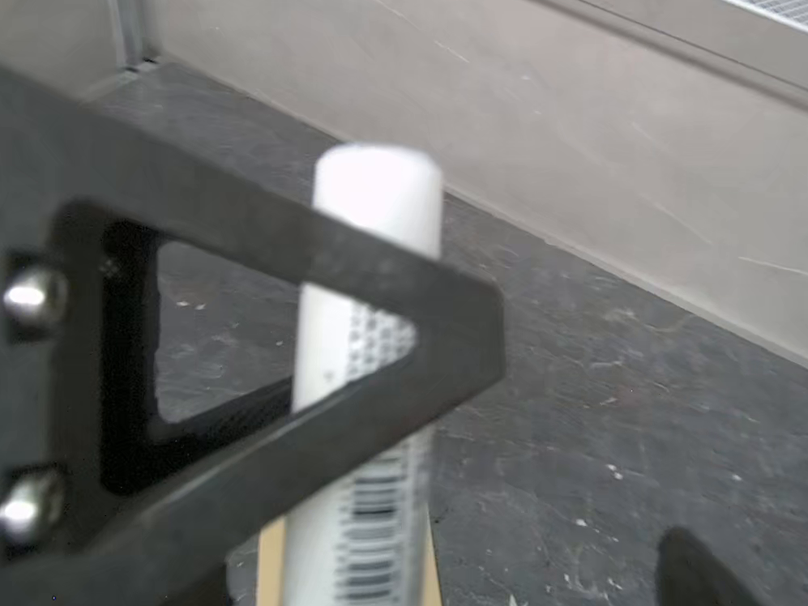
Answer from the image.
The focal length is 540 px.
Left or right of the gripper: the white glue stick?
left

